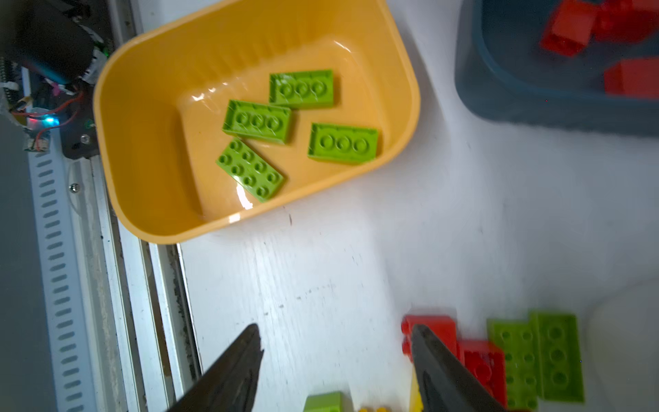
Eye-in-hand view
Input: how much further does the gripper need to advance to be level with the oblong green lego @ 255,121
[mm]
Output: 181mm
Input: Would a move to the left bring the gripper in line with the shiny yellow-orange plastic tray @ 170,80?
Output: yes
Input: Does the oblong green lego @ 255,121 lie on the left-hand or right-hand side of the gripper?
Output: left
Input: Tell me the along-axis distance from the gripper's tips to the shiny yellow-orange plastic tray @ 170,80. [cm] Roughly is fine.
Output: 19cm
